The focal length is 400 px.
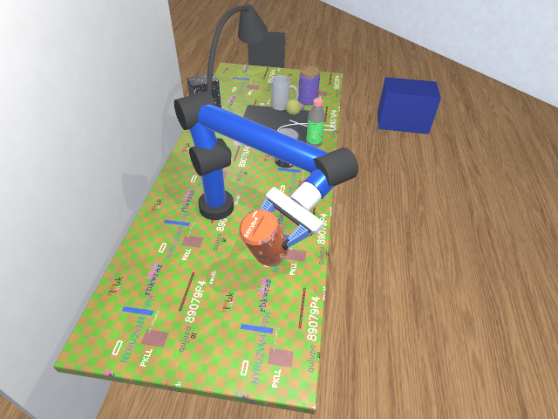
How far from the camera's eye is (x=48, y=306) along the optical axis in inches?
44.66

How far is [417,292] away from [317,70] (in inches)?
43.84

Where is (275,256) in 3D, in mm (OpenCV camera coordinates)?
(-7, 100, 862)

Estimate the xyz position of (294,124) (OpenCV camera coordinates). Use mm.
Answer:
(56, -313, 1484)

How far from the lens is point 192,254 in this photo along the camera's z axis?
1.058 meters

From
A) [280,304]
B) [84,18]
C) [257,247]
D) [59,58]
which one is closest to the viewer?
[257,247]

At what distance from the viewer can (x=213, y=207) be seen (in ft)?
3.713

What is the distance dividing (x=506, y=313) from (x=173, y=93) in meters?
1.822

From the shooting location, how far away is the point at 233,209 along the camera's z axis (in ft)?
3.832

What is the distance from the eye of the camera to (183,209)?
3.842ft

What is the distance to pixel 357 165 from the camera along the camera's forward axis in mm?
906

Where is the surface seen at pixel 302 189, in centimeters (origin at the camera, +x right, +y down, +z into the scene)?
(5.2, -4.3, 88.3)

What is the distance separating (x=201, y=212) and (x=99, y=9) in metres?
0.690

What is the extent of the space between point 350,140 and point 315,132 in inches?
57.00

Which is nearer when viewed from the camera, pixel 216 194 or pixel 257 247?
pixel 257 247

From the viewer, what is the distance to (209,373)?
84.1 cm

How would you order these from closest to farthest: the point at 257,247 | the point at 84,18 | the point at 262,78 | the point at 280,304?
the point at 257,247 < the point at 280,304 < the point at 84,18 < the point at 262,78

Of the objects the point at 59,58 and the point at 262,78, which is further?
the point at 262,78

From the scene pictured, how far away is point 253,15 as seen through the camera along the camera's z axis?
125.2 cm

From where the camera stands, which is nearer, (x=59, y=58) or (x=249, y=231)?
(x=249, y=231)

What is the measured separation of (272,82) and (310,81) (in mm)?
144

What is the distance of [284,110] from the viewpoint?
1554 millimetres

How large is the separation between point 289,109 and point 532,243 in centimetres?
154.4
